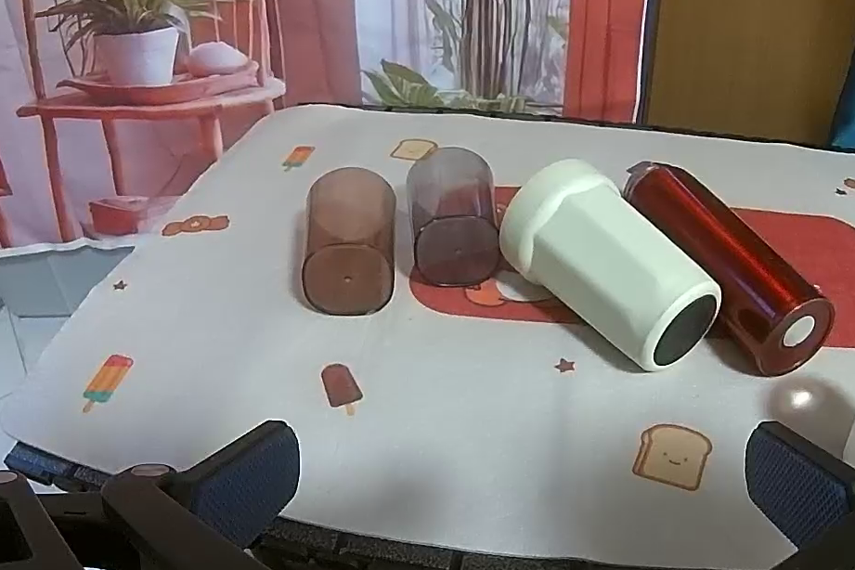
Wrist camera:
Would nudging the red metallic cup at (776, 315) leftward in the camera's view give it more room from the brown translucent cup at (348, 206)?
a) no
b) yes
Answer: a)
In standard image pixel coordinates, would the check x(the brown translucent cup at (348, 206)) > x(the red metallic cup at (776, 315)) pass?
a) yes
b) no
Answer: b)
